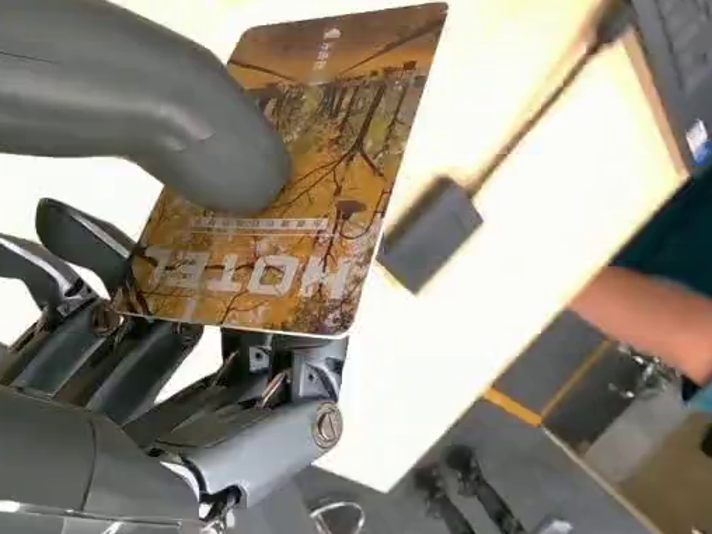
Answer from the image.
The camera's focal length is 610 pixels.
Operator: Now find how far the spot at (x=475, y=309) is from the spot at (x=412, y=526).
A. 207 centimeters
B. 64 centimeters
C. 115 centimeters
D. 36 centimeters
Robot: A
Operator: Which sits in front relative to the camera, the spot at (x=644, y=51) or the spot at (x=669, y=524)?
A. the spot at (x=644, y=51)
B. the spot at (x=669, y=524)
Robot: A
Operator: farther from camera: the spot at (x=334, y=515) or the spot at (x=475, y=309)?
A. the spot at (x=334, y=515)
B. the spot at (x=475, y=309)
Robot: A
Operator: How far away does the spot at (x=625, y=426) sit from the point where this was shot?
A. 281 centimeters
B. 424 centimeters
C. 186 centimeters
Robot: A
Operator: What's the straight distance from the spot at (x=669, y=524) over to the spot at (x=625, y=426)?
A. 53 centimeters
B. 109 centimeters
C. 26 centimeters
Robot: A
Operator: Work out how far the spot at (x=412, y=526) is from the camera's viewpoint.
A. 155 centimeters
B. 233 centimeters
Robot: B
